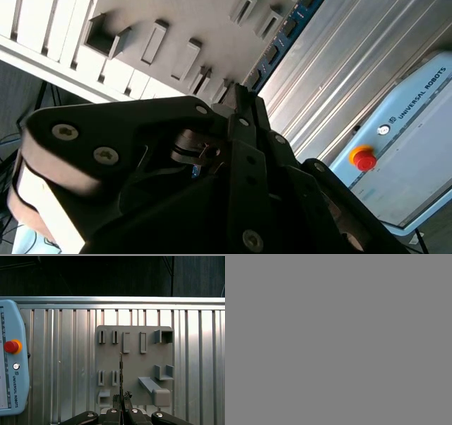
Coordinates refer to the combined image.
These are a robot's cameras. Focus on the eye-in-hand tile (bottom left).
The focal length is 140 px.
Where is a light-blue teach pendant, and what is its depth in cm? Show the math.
Location: (12, 361)
Edges: (14, 302), (14, 414)
Span in the image = 414 − 302 = 112 px
Actual span ≈ 28.5 cm
Depth = focal length × actual span / span in the image = 140 × 28.5 / 112 = 35.6 cm
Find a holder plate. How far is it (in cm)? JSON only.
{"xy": [135, 361], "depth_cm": 38.2}
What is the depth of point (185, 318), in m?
0.395
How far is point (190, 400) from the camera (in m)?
0.385
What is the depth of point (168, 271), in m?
1.141
